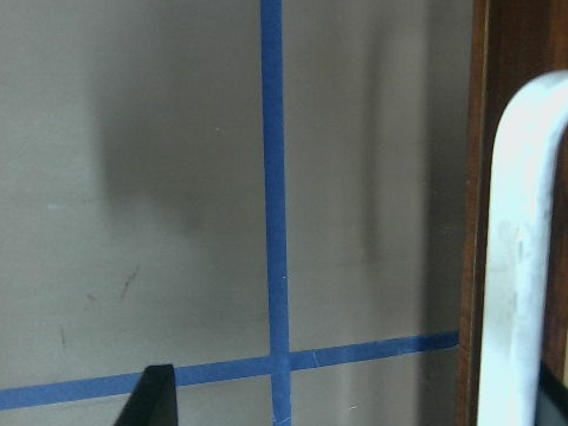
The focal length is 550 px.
* **end-effector offset to the white bent handle at (535, 118) (meters; use signs: + is right and up and forward):** +0.045, +0.074, -0.020
